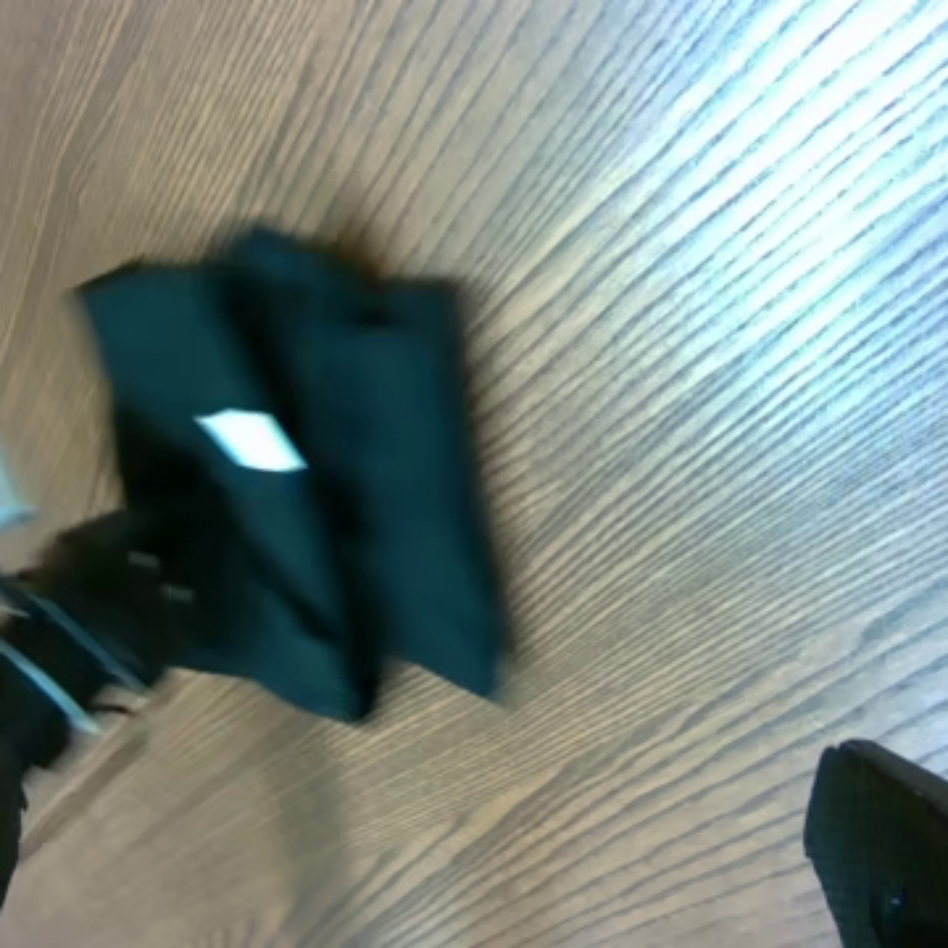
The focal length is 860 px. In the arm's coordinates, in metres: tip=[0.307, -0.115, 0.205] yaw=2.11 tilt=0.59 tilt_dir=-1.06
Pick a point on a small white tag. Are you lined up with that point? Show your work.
Small white tag: pixel (248, 435)
Where the gripper would land: (815, 354)
Offset right in the image ≈ -0.212 m
Offset up in the image ≈ -0.063 m
Image right, in the arm's axes = (cos(yaw), sin(yaw)) = (cos(2.11), sin(2.11)) = (-0.513, 0.858)
Image up, in the arm's axes = (-sin(yaw), cos(yaw)) = (-0.858, -0.513)
Move = offset right × image right + offset up × image up = -0.212 × (-0.513, 0.858) + (-0.063) × (-0.858, -0.513) = (0.163, -0.150) m
Target = tip + move = (0.307, -0.115) + (0.163, -0.150) = (0.470, -0.265) m
Length of the move = √(0.163² + (-0.150)²) = 0.222 m
Lined up (within 0.02 m)? 0.222 ≥ 0.02, so no
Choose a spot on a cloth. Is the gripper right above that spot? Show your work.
Cloth: pixel (283, 364)
Where the gripper would land: (815, 354)
Offset right in the image ≈ -0.204 m
Offset up in the image ≈ -0.034 m
Image right, in the arm's axes = (cos(yaw), sin(yaw)) = (cos(2.11), sin(2.11)) = (-0.513, 0.858)
Image up, in the arm's axes = (-sin(yaw), cos(yaw)) = (-0.858, -0.513)
Move = offset right × image right + offset up × image up = -0.204 × (-0.513, 0.858) + (-0.034) × (-0.858, -0.513) = (0.134, -0.158) m
Target = tip + move = (0.307, -0.115) + (0.134, -0.158) = (0.441, -0.273) m
Length of the move = √(0.134² + (-0.158)²) = 0.207 m
Lined up (within 0.02 m)? 0.207 ≥ 0.02, so no
